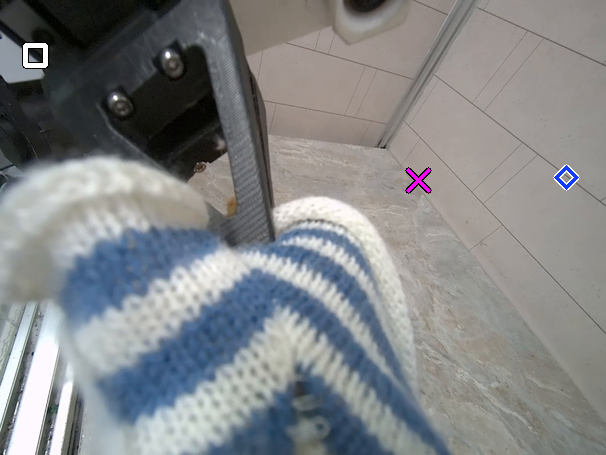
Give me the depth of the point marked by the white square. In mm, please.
79
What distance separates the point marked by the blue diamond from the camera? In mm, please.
519
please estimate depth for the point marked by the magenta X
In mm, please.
776
